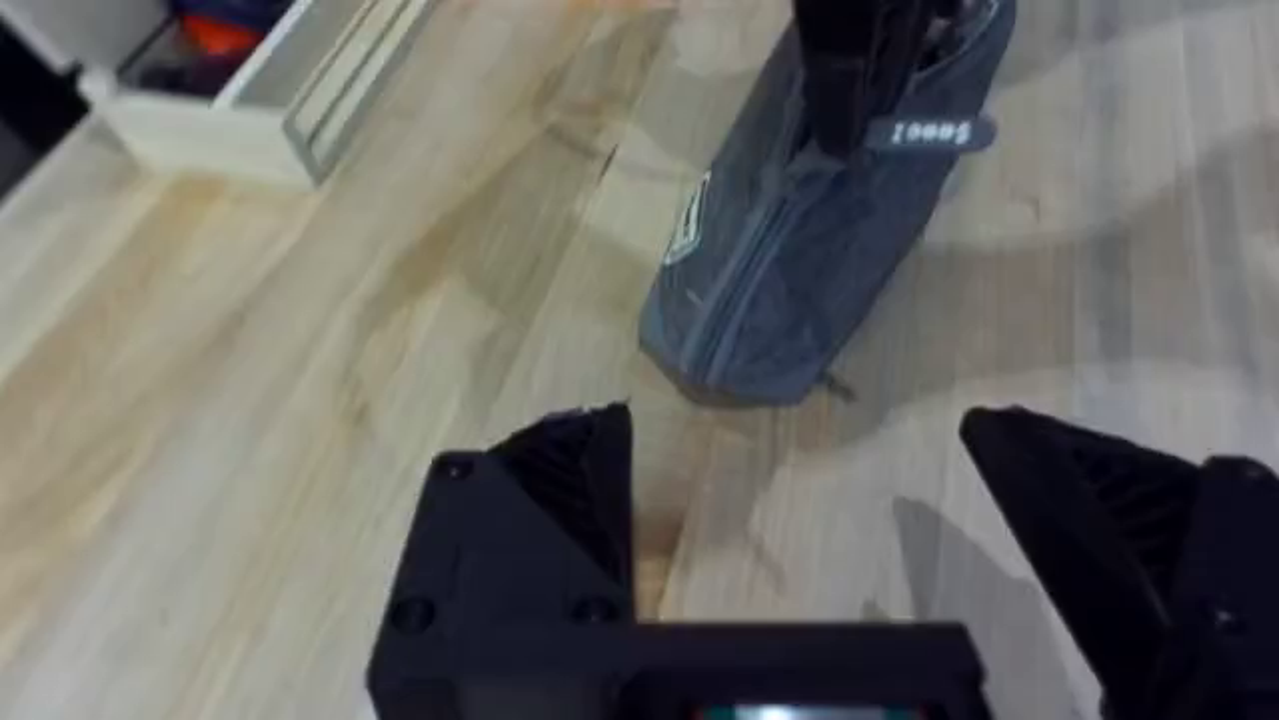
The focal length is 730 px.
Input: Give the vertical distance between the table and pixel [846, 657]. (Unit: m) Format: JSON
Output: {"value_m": 0.172}
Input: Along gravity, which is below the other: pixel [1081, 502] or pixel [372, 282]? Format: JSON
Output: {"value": "pixel [372, 282]"}
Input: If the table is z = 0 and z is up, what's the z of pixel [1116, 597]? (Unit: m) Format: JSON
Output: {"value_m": 0.158}
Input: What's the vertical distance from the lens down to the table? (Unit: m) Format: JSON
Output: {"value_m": 0.267}
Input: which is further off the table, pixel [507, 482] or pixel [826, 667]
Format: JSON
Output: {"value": "pixel [826, 667]"}
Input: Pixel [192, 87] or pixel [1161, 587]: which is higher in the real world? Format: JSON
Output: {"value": "pixel [1161, 587]"}
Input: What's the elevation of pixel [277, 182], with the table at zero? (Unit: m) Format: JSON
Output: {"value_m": 0.000}
